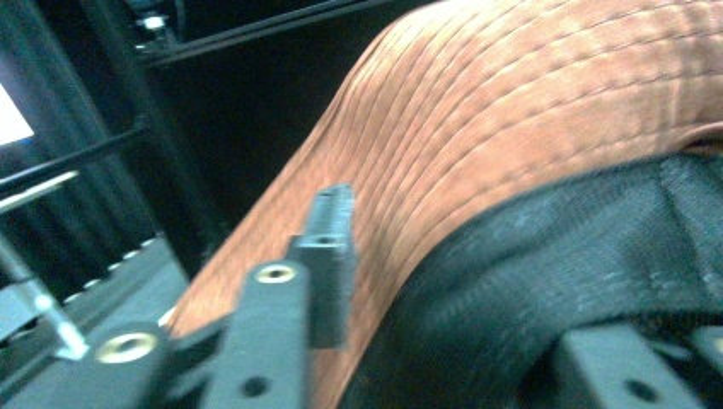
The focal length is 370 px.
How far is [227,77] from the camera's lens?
119.8 cm

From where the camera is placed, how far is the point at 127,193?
7.285 ft

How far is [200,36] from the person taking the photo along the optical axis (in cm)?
113.9

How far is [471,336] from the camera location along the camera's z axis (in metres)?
0.065

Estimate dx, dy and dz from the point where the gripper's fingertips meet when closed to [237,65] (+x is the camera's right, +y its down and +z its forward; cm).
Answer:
(-40.1, -44.9, 105.3)

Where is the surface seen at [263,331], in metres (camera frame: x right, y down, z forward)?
(-0.016, 0.021, 0.060)

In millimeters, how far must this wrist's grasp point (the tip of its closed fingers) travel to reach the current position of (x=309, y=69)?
1102

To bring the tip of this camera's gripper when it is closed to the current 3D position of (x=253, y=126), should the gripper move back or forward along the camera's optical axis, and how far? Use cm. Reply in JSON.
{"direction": "forward", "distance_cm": 116.0}

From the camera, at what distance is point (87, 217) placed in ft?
6.637

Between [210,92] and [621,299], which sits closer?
[621,299]

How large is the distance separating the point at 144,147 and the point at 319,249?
1435 mm

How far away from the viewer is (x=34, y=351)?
5.121 ft

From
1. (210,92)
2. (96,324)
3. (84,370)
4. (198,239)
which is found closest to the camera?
(84,370)

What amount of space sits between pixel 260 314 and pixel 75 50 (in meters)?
1.433

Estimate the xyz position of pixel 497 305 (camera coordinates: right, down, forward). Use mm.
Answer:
(23, 17, 64)

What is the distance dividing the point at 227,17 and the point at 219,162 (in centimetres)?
50.6

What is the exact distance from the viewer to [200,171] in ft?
4.502

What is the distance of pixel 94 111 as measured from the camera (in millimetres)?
1168

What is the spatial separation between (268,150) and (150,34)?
1.647 ft

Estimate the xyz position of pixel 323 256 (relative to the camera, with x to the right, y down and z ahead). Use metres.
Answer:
(-0.009, 0.012, 0.084)

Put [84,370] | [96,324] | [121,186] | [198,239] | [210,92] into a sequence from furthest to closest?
[121,186] → [96,324] → [198,239] → [210,92] → [84,370]

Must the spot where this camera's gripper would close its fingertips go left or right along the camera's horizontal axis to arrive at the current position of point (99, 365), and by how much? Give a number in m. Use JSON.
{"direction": "left", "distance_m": 0.048}

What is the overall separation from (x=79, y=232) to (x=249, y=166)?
1307 millimetres

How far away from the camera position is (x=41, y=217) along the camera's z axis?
182.9 cm

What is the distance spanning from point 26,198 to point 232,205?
61.8cm

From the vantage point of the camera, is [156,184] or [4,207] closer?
[4,207]

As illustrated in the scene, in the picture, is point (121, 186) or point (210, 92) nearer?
point (210, 92)
